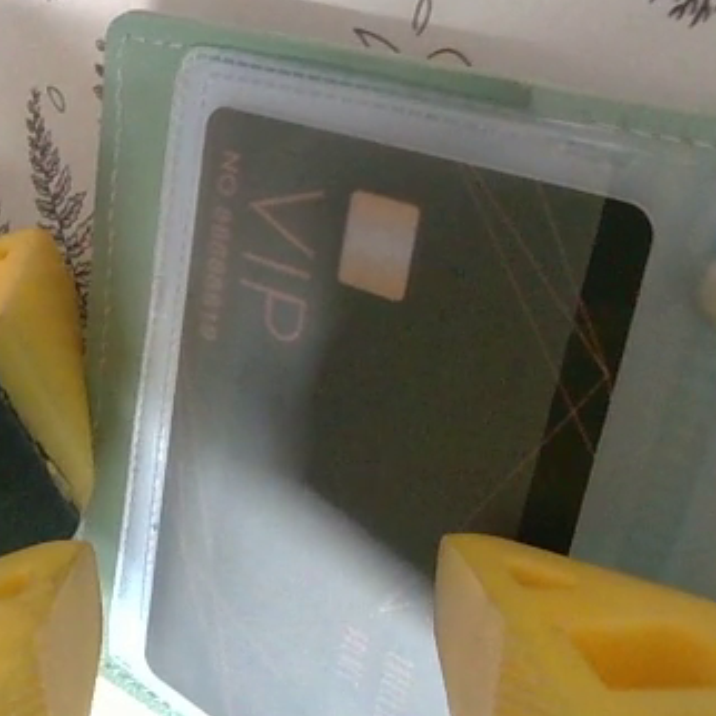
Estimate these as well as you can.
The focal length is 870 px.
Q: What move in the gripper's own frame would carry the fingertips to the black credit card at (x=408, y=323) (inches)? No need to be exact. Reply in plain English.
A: To get to the black credit card: 1 in to the right, 1 in up and 1 in forward.
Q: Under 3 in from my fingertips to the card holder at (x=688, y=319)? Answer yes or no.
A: Yes.
